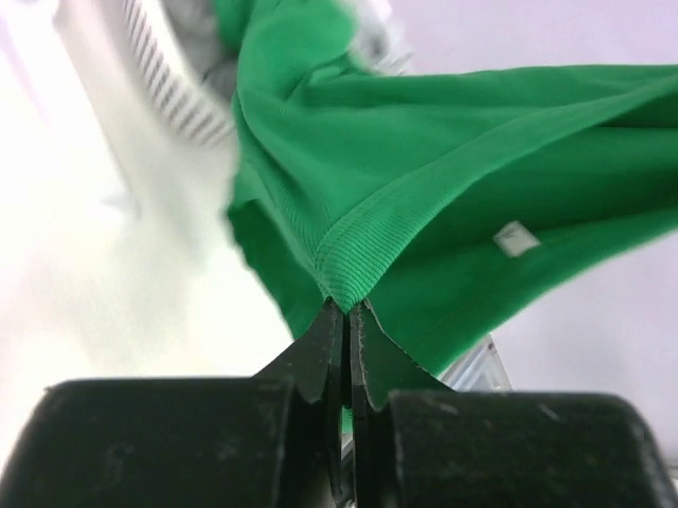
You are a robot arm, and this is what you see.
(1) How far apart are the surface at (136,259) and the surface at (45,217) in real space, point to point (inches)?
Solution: 2.6 inches.
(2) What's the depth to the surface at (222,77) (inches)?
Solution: 14.1 inches.
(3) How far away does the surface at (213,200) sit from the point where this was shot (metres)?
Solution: 0.391 metres.
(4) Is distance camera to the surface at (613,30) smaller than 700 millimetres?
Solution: Yes.
